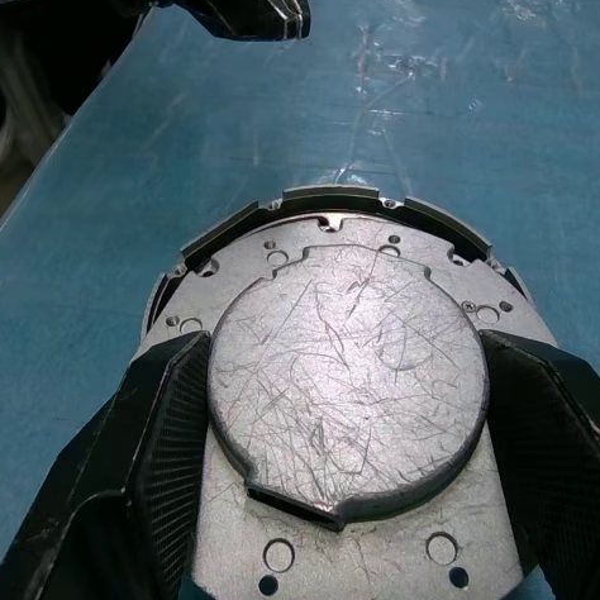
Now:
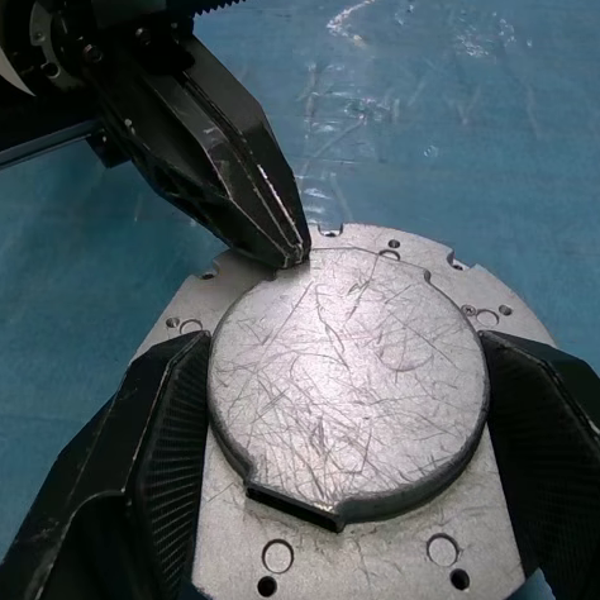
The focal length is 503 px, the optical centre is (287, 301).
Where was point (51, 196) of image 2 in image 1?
[129, 136]
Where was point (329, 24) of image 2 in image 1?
out of view
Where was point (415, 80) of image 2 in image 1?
[463, 40]
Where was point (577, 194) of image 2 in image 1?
out of view
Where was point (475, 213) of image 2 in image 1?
[515, 161]
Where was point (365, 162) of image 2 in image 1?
[413, 113]
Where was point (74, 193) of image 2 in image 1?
[149, 133]
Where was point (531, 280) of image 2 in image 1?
[564, 220]
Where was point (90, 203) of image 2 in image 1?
[164, 142]
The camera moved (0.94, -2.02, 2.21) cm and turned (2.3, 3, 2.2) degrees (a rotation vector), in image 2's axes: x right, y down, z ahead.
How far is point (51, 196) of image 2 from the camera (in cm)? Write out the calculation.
In image 1: (129, 136)
Lens distortion: small
Without the rotation = (129, 136) rotated by (-2.3, -3, -2.2) degrees = (96, 162)
Shift in x = 96 - 51 = 45 px
Pixels from centre = 96 - 287 = -191 px
Depth = (focal length · move right - pixels from centre · move ahead) / shift = (503 · 0.94 - (-191) · 2.21) / 45 = (472.82 - (-422.11)) / 45 = 894.93 / 45 = 19.9 cm
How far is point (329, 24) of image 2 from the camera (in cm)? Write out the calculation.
In image 1: out of view, so can't triangulate
Estimated depth ≈ 30.4 cm
